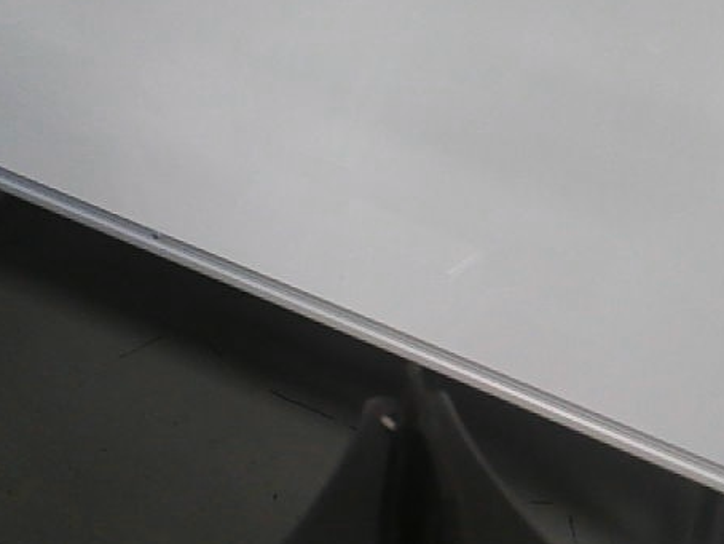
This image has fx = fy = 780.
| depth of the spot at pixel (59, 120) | 55.0 cm |
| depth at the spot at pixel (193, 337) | 128.8 cm |
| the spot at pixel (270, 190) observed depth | 51.3 cm |
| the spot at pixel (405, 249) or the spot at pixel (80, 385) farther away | the spot at pixel (80, 385) |
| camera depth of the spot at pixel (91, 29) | 51.1 cm |
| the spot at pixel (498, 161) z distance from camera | 45.1 cm |
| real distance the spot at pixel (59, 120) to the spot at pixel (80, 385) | 77.5 cm |
